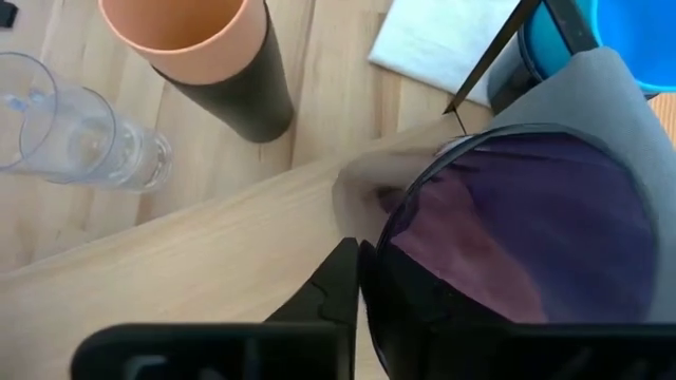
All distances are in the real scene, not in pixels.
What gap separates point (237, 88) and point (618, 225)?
196 mm

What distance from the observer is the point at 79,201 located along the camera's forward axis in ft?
1.06

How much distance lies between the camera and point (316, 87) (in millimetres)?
329

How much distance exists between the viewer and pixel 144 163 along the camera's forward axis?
0.29 metres

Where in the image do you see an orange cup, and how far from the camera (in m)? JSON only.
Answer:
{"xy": [186, 25], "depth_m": 0.220}

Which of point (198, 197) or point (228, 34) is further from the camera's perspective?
point (198, 197)

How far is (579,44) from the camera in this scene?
0.13 metres

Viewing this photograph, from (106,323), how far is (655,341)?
0.32 m

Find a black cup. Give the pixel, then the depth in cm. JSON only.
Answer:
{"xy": [238, 100], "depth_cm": 22.3}

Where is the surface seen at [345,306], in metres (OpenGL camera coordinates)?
(0.002, -0.021, -0.063)

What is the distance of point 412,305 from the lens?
0.207 feet

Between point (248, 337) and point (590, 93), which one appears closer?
point (248, 337)

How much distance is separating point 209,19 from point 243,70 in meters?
0.06

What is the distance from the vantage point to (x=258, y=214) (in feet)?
0.88

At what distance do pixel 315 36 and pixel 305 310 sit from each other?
12.91 inches

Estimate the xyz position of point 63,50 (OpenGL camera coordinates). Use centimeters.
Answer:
(-28.2, 14.8, -35.2)

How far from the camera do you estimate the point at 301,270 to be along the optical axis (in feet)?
0.85

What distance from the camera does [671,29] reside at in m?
0.22

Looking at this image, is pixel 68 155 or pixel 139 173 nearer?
pixel 68 155
